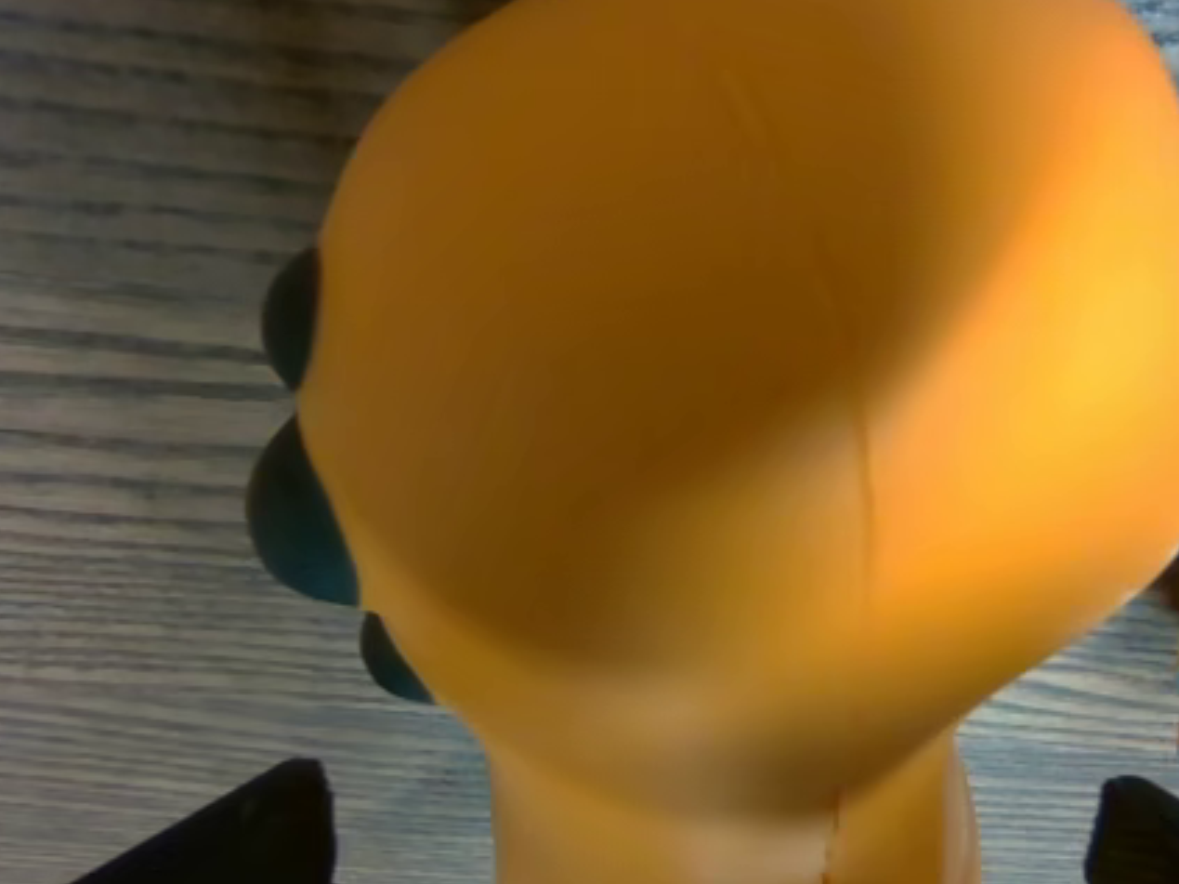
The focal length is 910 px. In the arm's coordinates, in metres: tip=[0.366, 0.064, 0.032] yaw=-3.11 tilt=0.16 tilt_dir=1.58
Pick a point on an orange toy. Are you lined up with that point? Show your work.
Orange toy: at (753, 341)
Where the gripper would land: (712, 555)
Gap right in the image ≈ 0.003 m
Gap up in the image ≈ 0.060 m
Image right, in the arm's axes = (cos(yaw), sin(yaw)) = (cos(-3.11), sin(-3.11)) = (-1.000, -0.032)
Image up, in the arm's axes = (-sin(yaw), cos(yaw)) = (0.032, -1.000)
Move = gap right × image right + gap up × image up = 0.003 × (-1.000, -0.032) + 0.060 × (0.032, -1.000) = (-0.001, -0.060) m
Target = tip + move = (0.366, 0.064) + (-0.001, -0.060) = (0.365, 0.004) m
Distance to move = √((-0.001)² + (-0.060)²) = 0.060 m
Lined up (within 0.02 m)? 0.060 ≥ 0.02, so no
